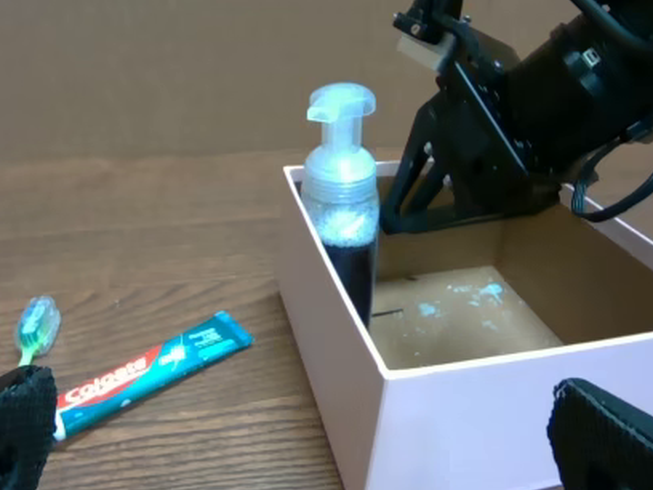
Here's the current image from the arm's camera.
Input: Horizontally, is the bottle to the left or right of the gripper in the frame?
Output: right
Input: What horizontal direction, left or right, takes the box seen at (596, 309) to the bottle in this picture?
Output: left
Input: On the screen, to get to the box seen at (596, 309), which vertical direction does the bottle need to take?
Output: down
